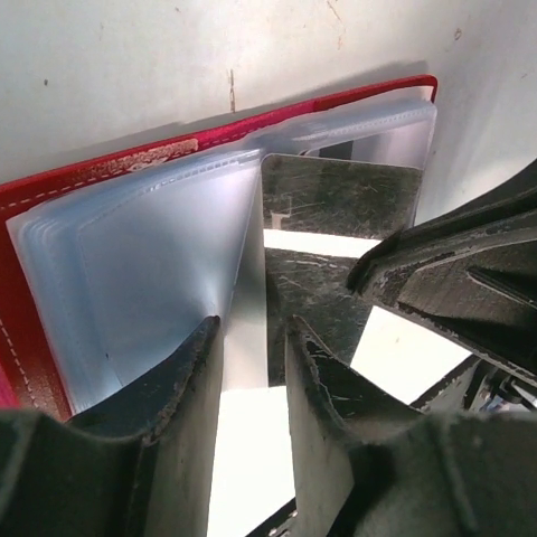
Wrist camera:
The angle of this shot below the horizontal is 37°.
